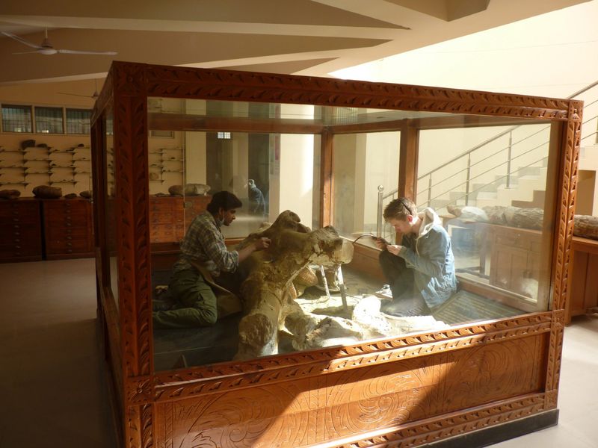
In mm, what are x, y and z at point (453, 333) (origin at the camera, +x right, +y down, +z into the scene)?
(856, 607, 2740)

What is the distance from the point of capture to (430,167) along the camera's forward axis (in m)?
2.94

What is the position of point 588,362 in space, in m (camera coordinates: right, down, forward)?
(2.49, 1.19, 4.25)

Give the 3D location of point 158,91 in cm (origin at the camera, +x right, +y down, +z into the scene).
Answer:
(-56, -53, 198)

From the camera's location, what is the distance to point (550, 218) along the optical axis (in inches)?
118

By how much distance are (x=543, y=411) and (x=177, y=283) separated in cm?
245

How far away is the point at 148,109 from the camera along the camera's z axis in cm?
199

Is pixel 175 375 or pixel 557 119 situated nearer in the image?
pixel 175 375

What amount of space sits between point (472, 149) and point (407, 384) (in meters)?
1.36

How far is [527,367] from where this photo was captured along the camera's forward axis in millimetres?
3084

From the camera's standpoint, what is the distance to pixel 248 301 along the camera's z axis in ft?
8.36

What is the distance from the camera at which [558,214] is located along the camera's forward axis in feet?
9.76

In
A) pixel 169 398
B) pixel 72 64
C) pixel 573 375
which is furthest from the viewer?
pixel 72 64

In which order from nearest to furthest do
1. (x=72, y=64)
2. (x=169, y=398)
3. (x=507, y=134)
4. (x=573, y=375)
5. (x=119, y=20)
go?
(x=169, y=398) < (x=507, y=134) < (x=573, y=375) < (x=119, y=20) < (x=72, y=64)

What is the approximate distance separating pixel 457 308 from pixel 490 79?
27.9 ft

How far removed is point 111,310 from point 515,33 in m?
9.66

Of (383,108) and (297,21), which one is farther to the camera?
(297,21)

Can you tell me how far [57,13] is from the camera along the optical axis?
4.80 meters

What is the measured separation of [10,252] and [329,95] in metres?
7.53

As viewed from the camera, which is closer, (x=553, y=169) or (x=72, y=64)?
(x=553, y=169)

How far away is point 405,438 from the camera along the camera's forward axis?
8.93ft

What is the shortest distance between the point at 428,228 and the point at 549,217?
0.76 meters

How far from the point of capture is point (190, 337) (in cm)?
229
